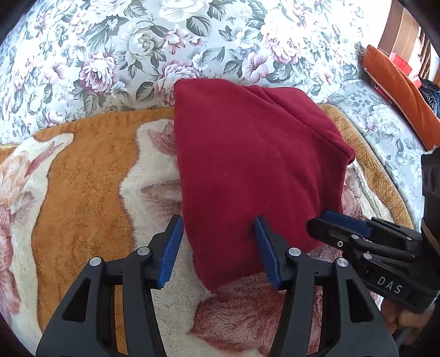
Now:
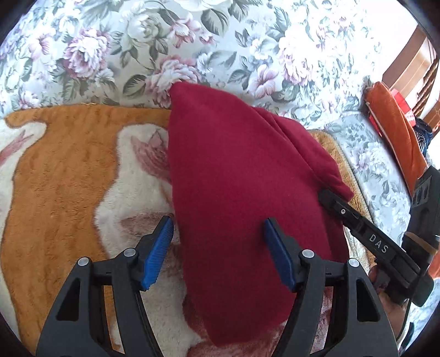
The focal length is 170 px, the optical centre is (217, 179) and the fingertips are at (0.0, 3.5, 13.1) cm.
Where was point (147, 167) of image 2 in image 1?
[163, 149]
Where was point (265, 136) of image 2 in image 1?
[257, 109]
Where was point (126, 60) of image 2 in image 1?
[133, 72]
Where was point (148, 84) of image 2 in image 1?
[156, 88]
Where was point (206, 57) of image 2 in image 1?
[199, 57]
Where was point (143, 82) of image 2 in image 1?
[151, 87]
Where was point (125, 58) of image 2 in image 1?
[132, 70]
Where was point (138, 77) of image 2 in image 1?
[146, 84]
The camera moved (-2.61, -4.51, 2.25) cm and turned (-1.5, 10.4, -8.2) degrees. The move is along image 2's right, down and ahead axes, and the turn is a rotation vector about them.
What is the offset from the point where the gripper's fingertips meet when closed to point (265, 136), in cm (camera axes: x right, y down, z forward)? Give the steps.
Same point in image 1: (257, 109)
Lens distortion: too large to triangulate
Depth by eye ≈ 16.5 cm
Right of the camera ≈ 4.8 cm
Down from the camera ≈ -4.4 cm
From the fingertips = (right, down, depth) - fingertips = (4.8, -4.4, 16.5) - (0.0, 3.5, 13.1) = (4.8, -7.9, 3.4) cm
Between the fingers? no
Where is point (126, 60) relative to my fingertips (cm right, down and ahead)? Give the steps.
Same point in image 1: (133, 72)
Lens distortion: too large to triangulate
Depth by eye ≈ 17.0 cm
Right of the camera ≈ -13.0 cm
Down from the camera ≈ -16.9 cm
From the fingertips = (right, down, depth) - fingertips = (-13.0, -16.9, 17.0) - (0.0, 3.5, 13.1) = (-13.0, -20.4, 3.9) cm
Between the fingers? no
